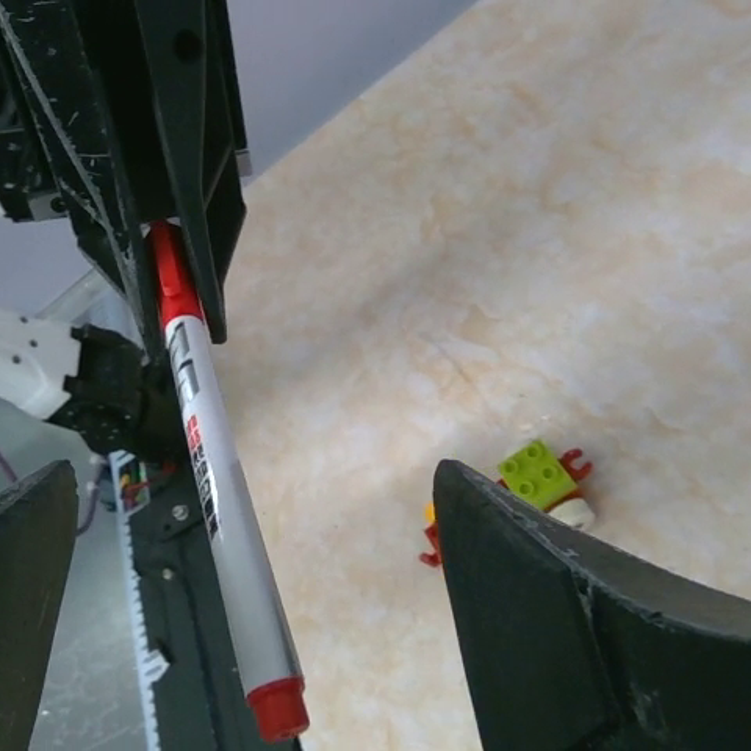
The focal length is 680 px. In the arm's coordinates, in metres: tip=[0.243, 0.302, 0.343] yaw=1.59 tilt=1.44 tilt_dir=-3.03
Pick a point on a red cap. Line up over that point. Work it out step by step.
Red cap: pixel (277, 697)
Spot straight below the gripper: (257, 473)
Gap right in the picture ≈ 0.011 m
Gap up in the picture ≈ -0.046 m
Picture right, in the arm's axes = (cos(yaw), sin(yaw)) = (cos(1.59), sin(1.59)) = (-0.019, 1.000)
Picture up, in the arm's axes = (-sin(yaw), cos(yaw)) = (-1.000, -0.019)
Move = gap right × picture right + gap up × picture up = 0.011 × (-0.019, 1.000) + (-0.046) × (-1.000, -0.019) = (0.046, 0.012) m
New position = tip + move = (0.243, 0.302) + (0.046, 0.012) = (0.289, 0.314) m
Length of the move = √(0.046² + 0.012²) = 0.048 m
Lined up to begin with (within 0.02 m)? 0.048 ≥ 0.02, so no
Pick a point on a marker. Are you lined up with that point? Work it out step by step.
Marker: pixel (254, 610)
Spot straight below the gripper: (257, 473)
Gap right in the picture ≈ 0.005 m
Gap up in the picture ≈ -0.032 m
Picture right, in the arm's axes = (cos(yaw), sin(yaw)) = (cos(1.59), sin(1.59)) = (-0.019, 1.000)
Picture up, in the arm's axes = (-sin(yaw), cos(yaw)) = (-1.000, -0.019)
Move = gap right × picture right + gap up × picture up = 0.005 × (-0.019, 1.000) + (-0.032) × (-1.000, -0.019) = (0.032, 0.006) m
New position = tip + move = (0.243, 0.302) + (0.032, 0.006) = (0.275, 0.308) m
Length of the move = √(0.032² + 0.006²) = 0.033 m
Lined up (within 0.02 m)? 0.033 ≥ 0.02, so no
